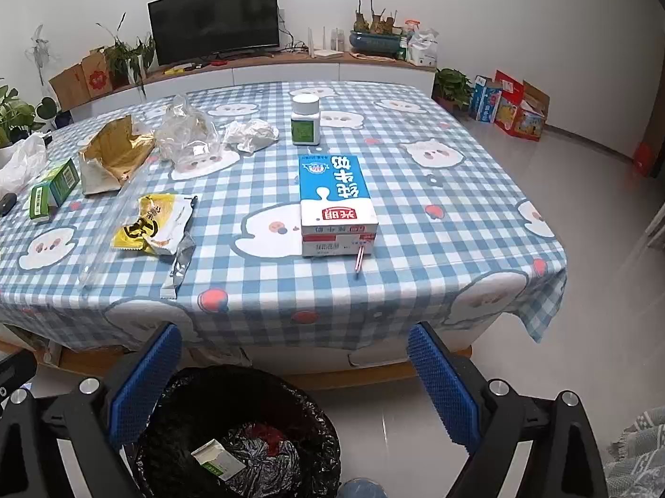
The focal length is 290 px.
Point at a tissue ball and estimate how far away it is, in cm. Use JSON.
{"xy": [253, 135], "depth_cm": 38.2}
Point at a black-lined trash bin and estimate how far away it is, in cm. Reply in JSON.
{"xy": [158, 435], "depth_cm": 33.7}
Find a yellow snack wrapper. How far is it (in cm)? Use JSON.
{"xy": [156, 224], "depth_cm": 29.4}
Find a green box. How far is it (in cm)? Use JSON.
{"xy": [54, 189], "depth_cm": 32.5}
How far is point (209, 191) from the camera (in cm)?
34.0
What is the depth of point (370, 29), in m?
1.275
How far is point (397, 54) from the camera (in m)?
1.358
